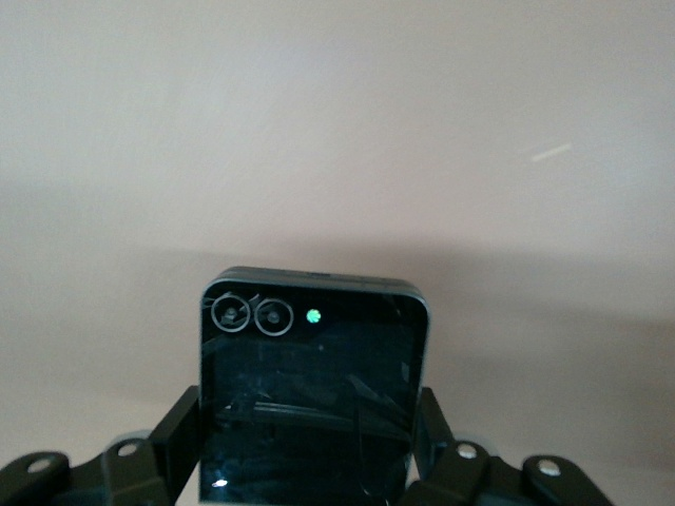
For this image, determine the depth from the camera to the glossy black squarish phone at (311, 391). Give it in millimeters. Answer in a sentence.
The depth at the glossy black squarish phone at (311, 391) is 133 mm.
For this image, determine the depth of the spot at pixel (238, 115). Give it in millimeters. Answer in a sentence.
The depth at the spot at pixel (238, 115) is 198 mm.
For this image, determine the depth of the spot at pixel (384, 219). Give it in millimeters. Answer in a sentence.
The depth at the spot at pixel (384, 219) is 206 mm.
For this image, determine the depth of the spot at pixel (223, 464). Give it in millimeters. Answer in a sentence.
The depth at the spot at pixel (223, 464) is 136 mm.
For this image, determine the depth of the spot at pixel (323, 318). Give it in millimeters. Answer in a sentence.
The depth at the spot at pixel (323, 318) is 128 mm.
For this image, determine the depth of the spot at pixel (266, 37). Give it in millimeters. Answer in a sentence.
The depth at the spot at pixel (266, 37) is 193 mm.
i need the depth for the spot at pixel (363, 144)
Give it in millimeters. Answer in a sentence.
By my estimate, the spot at pixel (363, 144) is 200 mm from the camera.
